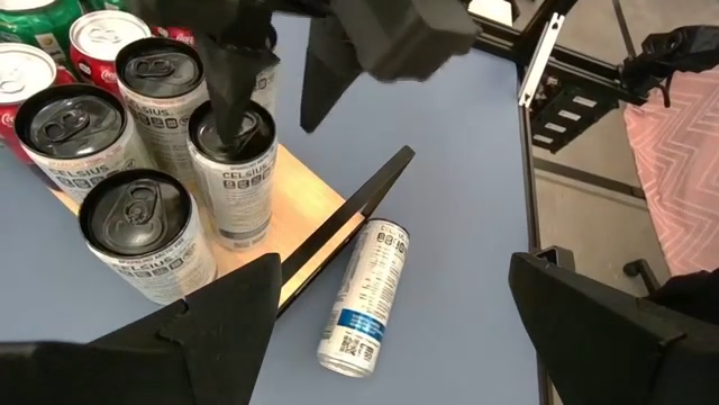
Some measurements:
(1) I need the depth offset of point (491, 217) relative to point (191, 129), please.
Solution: ~29.3 cm
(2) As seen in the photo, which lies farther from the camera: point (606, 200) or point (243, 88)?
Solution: point (606, 200)
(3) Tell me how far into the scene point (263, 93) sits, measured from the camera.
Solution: ~29.6 cm
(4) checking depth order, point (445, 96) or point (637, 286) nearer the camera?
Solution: point (445, 96)
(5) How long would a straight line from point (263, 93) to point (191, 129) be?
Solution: ~8.8 cm
